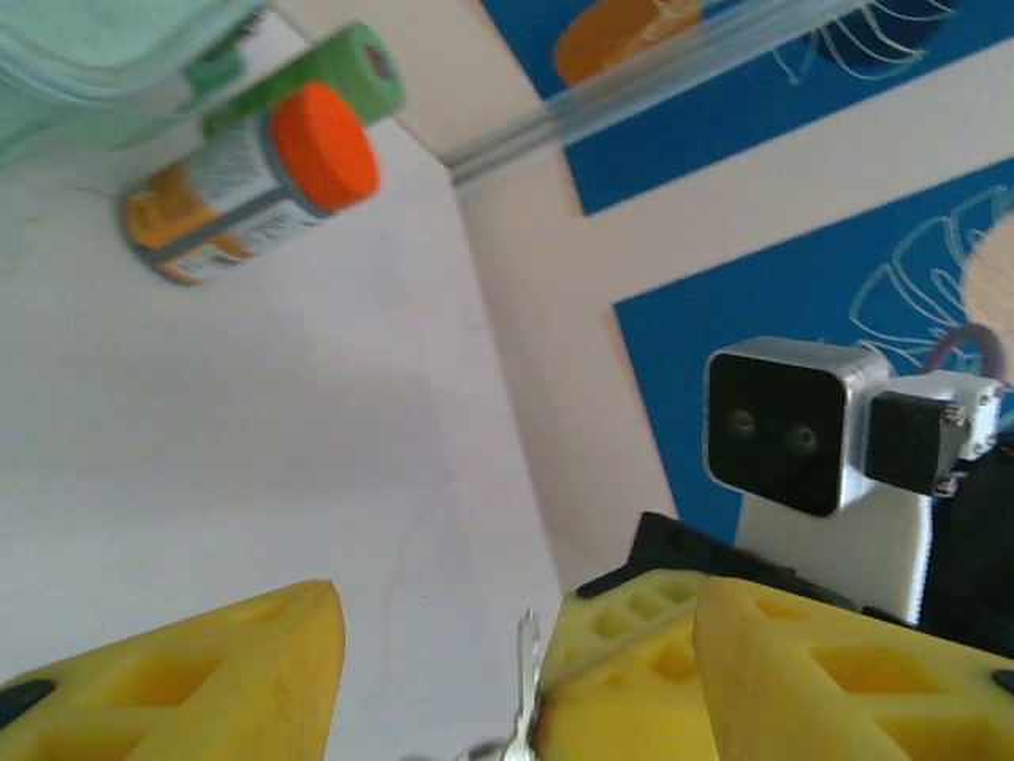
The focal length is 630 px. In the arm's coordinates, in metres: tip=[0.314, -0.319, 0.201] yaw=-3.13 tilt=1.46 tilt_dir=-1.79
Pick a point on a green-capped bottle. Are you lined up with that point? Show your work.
Green-capped bottle: pixel (341, 72)
Where the gripper would land if lowered straight down: left of the picture
Gap right in the picture: about -0.042 m (measured in the arm's xy plane; from this camera angle, the point appears right of the landing spot)
Gap up in the picture: about 0.299 m
Picture right, in the arm's axes = (cos(yaw), sin(yaw)) = (cos(-3.13), sin(-3.13)) = (-1.000, -0.012)
Picture up, in the arm's axes = (-sin(yaw), cos(yaw)) = (0.012, -1.000)
Move = gap right * picture right + gap up * picture up = -0.042 * (-1.000, -0.012) + 0.299 * (0.012, -1.000) = (0.046, -0.298) m
Target = tip + move = (0.314, -0.319) + (0.046, -0.298) = (0.360, -0.617) m
Length of the move = sqrt(0.046^2 + (-0.298)^2) = 0.302 m
Lined up (within 0.02 m)? 0.302 >= 0.02, so no
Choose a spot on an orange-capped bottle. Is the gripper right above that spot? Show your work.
Orange-capped bottle: pixel (254, 168)
Where the gripper would land if lowered straight down: left of the picture
Gap right in the picture: about -0.039 m (measured in the arm's xy plane; from this camera angle, the point appears right of the landing spot)
Gap up in the picture: about 0.201 m
Picture right, in the arm's axes = (cos(yaw), sin(yaw)) = (cos(-3.13), sin(-3.13)) = (-1.000, -0.012)
Picture up, in the arm's axes = (-sin(yaw), cos(yaw)) = (0.012, -1.000)
Move = gap right * picture right + gap up * picture up = -0.039 * (-1.000, -0.012) + 0.201 * (0.012, -1.000) = (0.041, -0.201) m
Target = tip + move = (0.314, -0.319) + (0.041, -0.201) = (0.355, -0.520) m
Length of the move = sqrt(0.041^2 + (-0.201)^2) = 0.205 m
Lined up (within 0.02 m)? 0.205 >= 0.02, so no
